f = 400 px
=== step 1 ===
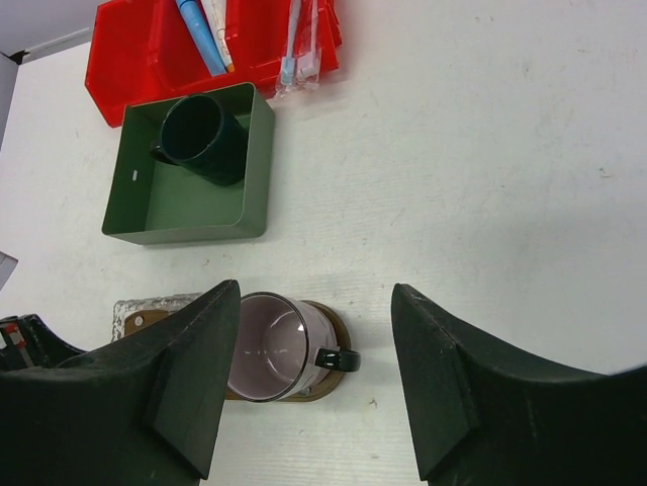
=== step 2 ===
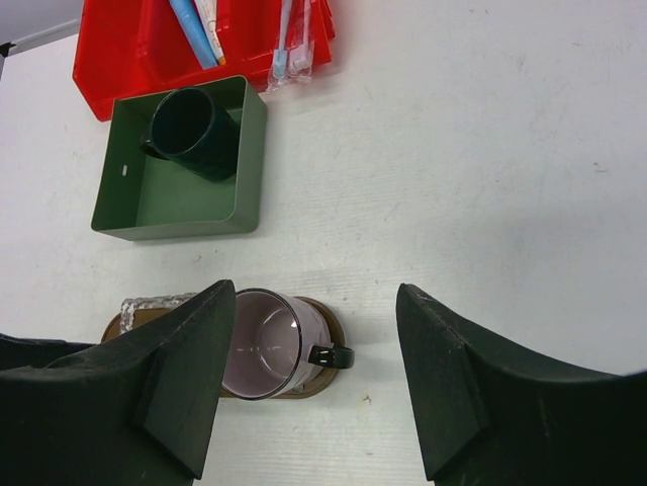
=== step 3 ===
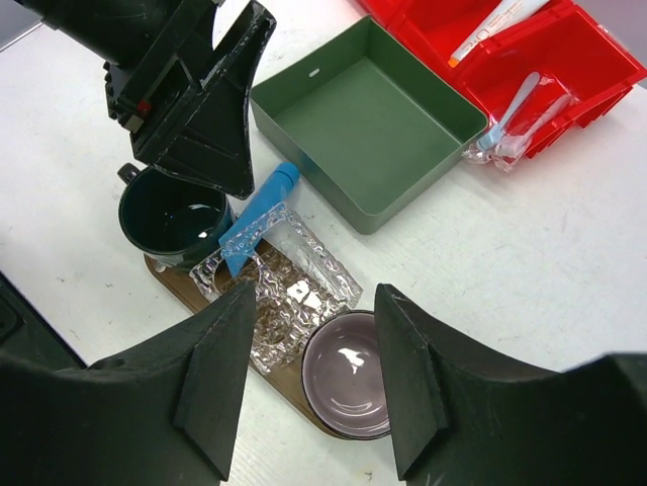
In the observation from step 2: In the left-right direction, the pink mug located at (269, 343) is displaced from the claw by 5.0 centimetres to the left.
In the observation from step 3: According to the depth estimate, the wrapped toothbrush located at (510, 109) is 45.5 centimetres from the camera.
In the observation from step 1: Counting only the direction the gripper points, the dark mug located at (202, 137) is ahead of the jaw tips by 35.4 centimetres.
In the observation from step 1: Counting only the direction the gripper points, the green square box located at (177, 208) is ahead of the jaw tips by 30.5 centimetres.
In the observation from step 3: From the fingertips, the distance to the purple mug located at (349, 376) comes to 23.1 centimetres.
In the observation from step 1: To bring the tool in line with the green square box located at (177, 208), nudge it left.
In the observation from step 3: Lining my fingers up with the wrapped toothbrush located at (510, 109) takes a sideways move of 22.0 centimetres to the right.
